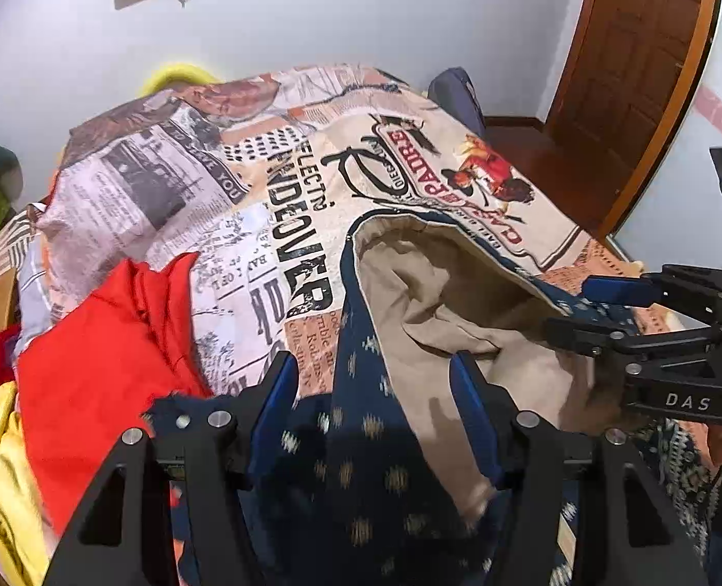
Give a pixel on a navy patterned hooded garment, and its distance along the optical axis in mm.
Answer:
[362,440], 117 mm

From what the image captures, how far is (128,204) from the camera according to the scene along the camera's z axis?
1.030ft

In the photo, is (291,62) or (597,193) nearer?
(291,62)

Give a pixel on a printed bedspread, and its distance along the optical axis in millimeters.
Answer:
[280, 194], 375 millimeters

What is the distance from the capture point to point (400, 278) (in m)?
0.209

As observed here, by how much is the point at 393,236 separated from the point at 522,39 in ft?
6.225

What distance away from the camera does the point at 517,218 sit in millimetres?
396

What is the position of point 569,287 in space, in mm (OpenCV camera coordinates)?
(232, -4, 297)

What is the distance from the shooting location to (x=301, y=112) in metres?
0.459

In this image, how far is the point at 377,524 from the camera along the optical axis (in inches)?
3.92

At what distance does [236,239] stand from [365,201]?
151 millimetres

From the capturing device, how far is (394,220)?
0.183 metres

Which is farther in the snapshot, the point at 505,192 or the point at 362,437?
the point at 505,192

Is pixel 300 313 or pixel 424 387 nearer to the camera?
pixel 424 387

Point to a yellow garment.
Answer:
(2,471)

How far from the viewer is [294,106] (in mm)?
464

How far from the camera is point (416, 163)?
0.421 meters

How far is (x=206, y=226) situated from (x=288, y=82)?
0.331 meters

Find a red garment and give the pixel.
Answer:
(100, 358)

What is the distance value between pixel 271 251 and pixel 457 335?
0.604ft

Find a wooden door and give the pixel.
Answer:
(635,58)

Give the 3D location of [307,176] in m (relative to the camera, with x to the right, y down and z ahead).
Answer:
(-0.070, -0.150, 0.384)
